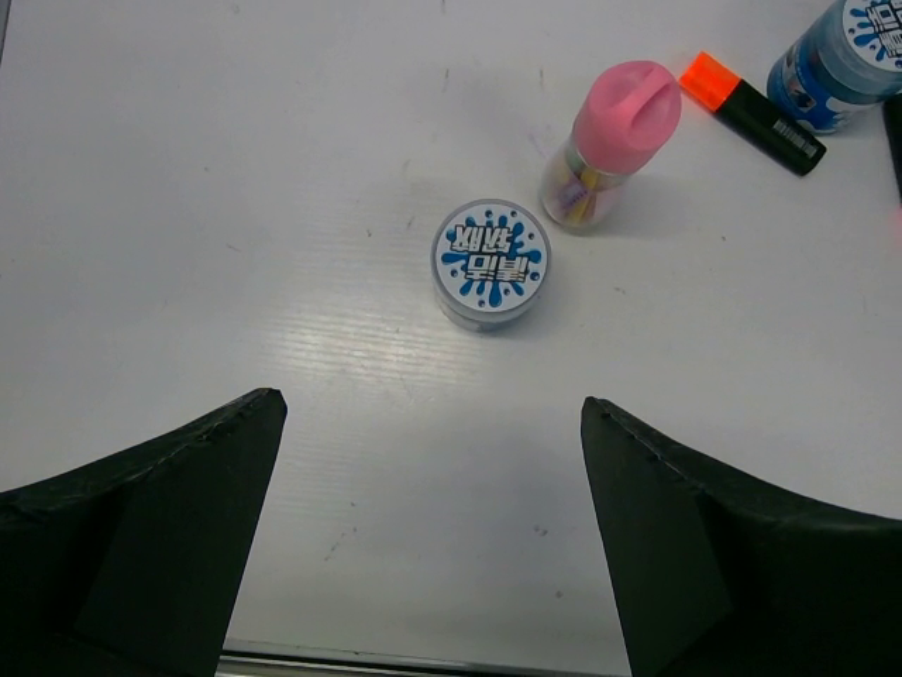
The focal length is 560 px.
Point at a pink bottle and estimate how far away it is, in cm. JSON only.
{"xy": [627, 119], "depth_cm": 23.4}
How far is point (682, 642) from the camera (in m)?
0.08
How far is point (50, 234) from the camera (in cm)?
36.0
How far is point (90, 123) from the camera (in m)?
0.37
